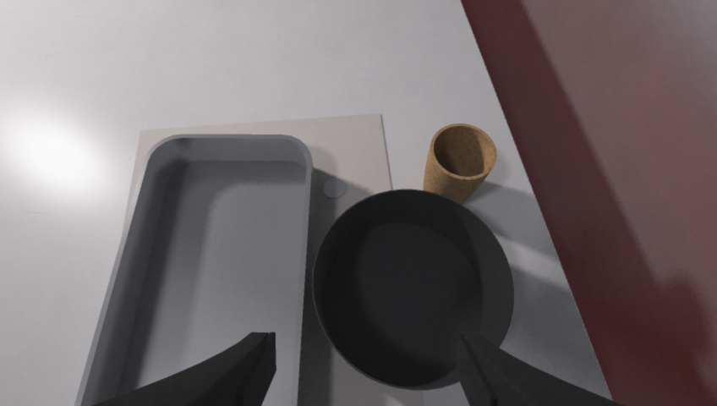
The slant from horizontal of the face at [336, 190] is 0°.
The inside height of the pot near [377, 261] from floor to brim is 72 mm.
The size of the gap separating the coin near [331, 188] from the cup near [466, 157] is 84 mm.
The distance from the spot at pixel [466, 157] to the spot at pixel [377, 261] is 142 mm.
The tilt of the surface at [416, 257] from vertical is 90°.
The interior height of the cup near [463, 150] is 76 mm.
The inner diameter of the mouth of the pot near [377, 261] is 156 mm.
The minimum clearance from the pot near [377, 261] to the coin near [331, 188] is 47 mm.
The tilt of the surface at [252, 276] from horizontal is 0°.
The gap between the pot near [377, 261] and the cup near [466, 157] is 21 mm.
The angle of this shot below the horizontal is 65°.
